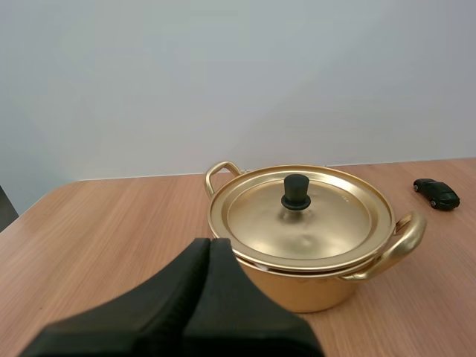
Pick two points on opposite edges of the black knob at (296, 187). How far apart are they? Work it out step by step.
Actual size ≈ 3.2 cm
Opposite edges: (296, 174), (296, 210)
Size in the image = 210 − 174 = 36 px
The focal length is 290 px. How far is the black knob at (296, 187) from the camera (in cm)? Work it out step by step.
Depth = focal length × actual size / size in the image = 290 × 3.2 / 36 = 25.8 cm
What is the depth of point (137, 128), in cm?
47.2
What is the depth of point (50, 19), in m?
0.392
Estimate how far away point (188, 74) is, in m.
0.428
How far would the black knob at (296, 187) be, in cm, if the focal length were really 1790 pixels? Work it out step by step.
Depth = focal length × actual size / size in the image = 1790 × 3.2 / 36 = 159.1 cm
